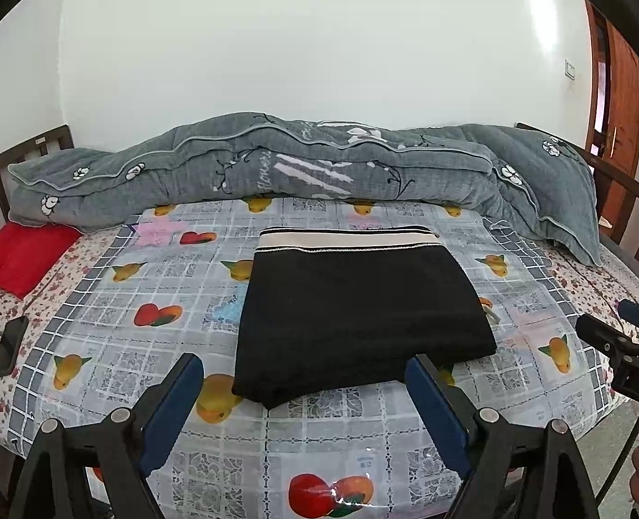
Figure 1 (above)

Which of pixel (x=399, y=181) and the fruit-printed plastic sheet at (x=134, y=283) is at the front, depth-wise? fruit-printed plastic sheet at (x=134, y=283)
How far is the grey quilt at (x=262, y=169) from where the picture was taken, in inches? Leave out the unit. 24.0
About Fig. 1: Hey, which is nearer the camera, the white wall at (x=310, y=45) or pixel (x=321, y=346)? pixel (x=321, y=346)
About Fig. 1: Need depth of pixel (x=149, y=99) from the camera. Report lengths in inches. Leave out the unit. 28.8
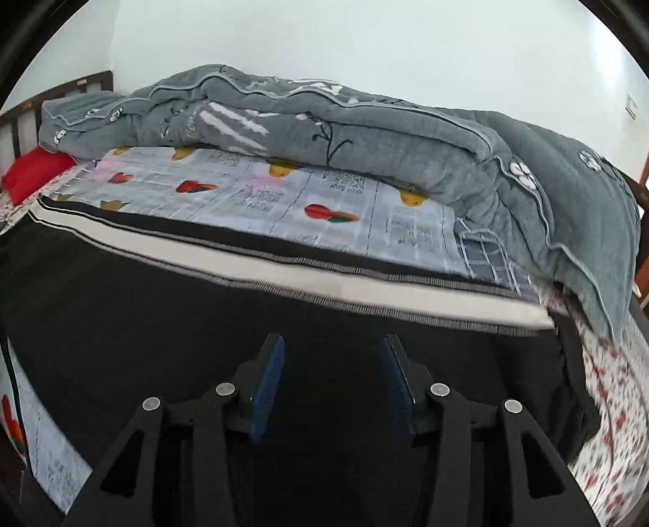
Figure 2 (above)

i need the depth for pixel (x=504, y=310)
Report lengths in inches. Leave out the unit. 8.0
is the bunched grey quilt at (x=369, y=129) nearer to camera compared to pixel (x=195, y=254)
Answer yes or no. No
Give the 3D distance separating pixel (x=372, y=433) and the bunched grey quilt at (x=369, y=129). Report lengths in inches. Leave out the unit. 16.4
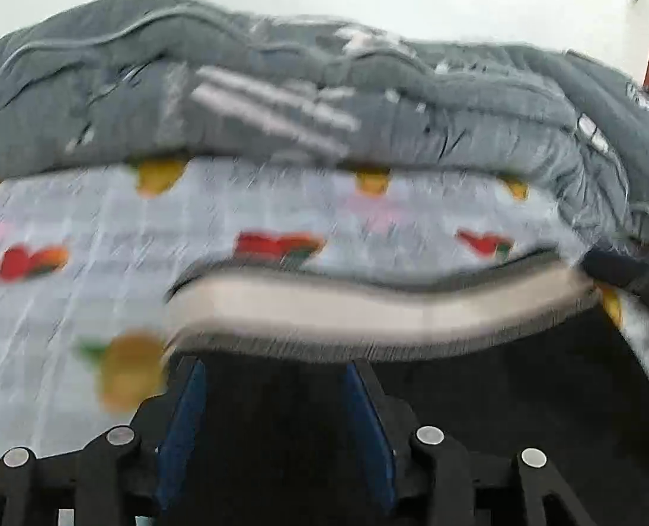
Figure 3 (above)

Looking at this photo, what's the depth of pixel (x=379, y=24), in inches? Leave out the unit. 22.6
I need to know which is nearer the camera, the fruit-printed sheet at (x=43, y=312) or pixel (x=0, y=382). pixel (x=0, y=382)
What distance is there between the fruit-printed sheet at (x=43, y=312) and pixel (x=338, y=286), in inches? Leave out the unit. 8.7
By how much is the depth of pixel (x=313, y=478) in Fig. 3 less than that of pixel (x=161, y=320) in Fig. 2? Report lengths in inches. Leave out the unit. 1.9
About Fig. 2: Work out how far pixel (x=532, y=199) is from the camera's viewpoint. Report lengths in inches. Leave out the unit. 13.2
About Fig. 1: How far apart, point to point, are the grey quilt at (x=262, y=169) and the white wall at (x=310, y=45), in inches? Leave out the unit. 19.0
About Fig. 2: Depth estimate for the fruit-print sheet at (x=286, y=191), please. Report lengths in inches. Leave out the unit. 16.2
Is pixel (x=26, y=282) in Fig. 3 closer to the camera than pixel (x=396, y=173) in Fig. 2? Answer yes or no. Yes
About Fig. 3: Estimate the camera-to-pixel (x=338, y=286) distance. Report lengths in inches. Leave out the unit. 7.8
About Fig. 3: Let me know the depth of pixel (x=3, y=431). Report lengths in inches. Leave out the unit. 5.4
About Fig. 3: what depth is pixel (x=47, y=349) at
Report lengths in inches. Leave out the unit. 7.6
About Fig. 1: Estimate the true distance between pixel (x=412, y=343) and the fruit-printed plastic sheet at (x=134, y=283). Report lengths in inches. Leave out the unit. 17.8
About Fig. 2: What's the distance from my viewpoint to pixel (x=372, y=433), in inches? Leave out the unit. 5.4
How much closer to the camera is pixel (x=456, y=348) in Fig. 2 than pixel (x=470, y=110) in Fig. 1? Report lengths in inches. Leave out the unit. 24.0
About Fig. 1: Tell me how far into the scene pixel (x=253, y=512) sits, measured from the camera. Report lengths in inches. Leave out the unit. 6.9
